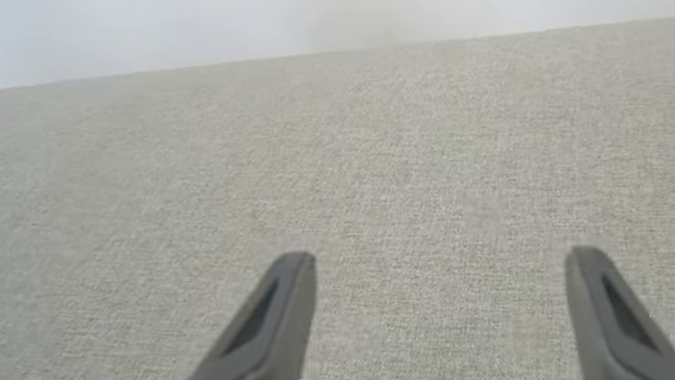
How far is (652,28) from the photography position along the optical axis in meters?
0.364

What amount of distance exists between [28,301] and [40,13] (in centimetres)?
55.8

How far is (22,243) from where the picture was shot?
1.051ft

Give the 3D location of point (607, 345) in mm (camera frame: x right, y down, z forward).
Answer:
(37, 22, 80)

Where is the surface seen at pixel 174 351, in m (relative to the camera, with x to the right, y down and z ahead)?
(-0.056, 0.057, 0.231)

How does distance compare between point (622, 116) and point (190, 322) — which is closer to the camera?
point (190, 322)

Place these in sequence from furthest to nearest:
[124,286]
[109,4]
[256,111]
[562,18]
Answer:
[109,4] → [562,18] → [256,111] → [124,286]

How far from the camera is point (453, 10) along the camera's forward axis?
1.957ft

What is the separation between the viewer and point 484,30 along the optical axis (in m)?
0.596

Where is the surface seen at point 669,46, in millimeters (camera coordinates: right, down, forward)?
(185, -82, 331)

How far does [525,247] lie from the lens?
21.9 cm

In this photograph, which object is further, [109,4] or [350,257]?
[109,4]

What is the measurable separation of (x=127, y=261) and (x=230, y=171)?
0.220 ft

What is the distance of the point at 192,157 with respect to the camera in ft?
1.146

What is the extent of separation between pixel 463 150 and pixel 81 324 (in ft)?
0.560

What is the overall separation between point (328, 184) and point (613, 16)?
39.4cm

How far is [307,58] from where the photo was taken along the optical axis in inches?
18.18

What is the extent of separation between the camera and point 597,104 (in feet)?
0.942

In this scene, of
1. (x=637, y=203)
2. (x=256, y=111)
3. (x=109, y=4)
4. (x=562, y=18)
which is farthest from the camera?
(x=109, y=4)

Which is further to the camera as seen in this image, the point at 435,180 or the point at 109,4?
the point at 109,4

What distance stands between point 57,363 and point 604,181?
0.218m

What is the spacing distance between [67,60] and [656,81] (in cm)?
66.4

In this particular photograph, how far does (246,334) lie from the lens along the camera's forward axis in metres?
0.093
